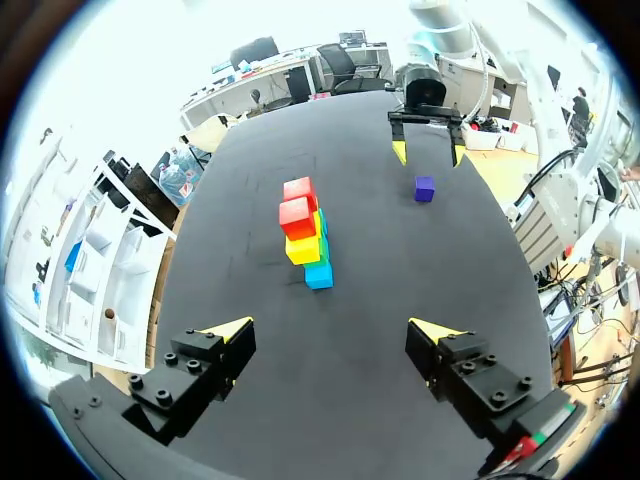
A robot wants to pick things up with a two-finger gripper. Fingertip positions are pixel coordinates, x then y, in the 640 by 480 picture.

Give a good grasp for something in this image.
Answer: [[407, 191], [437, 194]]

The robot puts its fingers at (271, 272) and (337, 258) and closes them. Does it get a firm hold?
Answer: No

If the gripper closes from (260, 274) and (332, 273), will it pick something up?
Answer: No

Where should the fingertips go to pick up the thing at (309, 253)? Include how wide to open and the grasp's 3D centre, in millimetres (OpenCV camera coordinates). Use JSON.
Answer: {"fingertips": [[274, 224], [332, 208]], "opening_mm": 71, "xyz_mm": [-31, -32, 240]}

